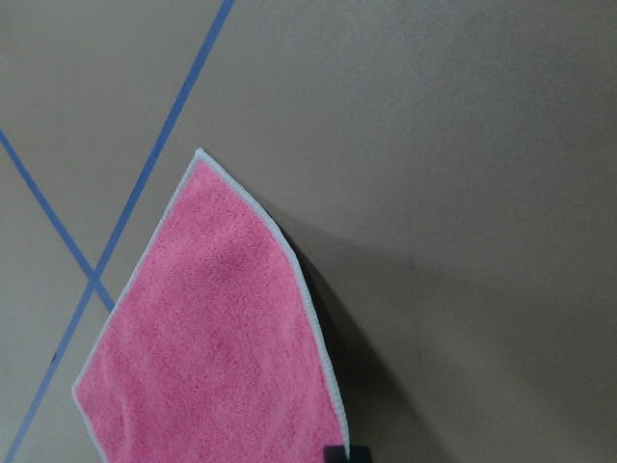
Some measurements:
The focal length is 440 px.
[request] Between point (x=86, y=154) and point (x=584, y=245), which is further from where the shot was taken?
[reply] Point (x=86, y=154).
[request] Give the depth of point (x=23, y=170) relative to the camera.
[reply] Around 0.455 m.
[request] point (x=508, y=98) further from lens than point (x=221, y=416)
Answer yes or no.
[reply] No.
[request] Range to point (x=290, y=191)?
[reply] Around 0.260 m.
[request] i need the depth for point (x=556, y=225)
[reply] Around 0.182 m.
